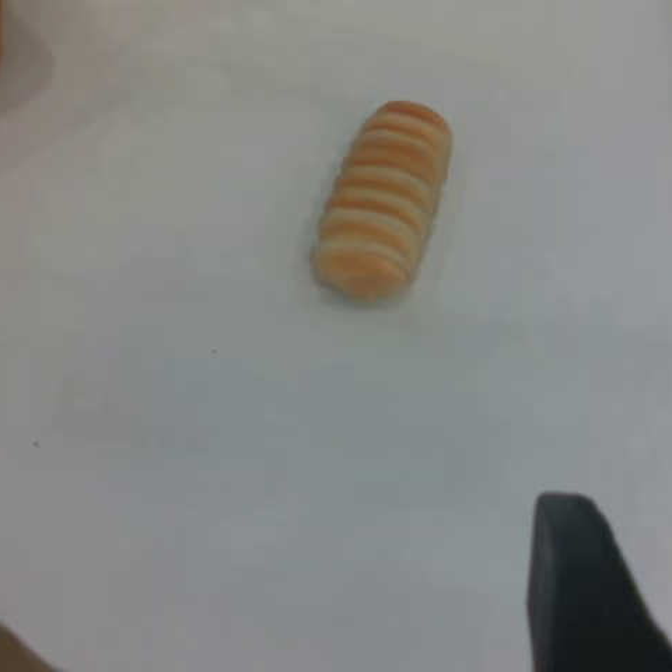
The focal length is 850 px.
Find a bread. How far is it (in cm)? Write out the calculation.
Pixel: (384, 202)
Edges: (335, 184), (431, 216)
Span in pixels = sqrt((431 - 335)**2 + (216 - 184)**2) = 101 px
Actual span ~ 6.1 cm
Distance from the camera = focal length * actual span / span in pixels = 850 * 6.1 / 101 = 51.3 cm
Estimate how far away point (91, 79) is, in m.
0.581
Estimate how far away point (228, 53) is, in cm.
60.6
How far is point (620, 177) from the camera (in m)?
0.577
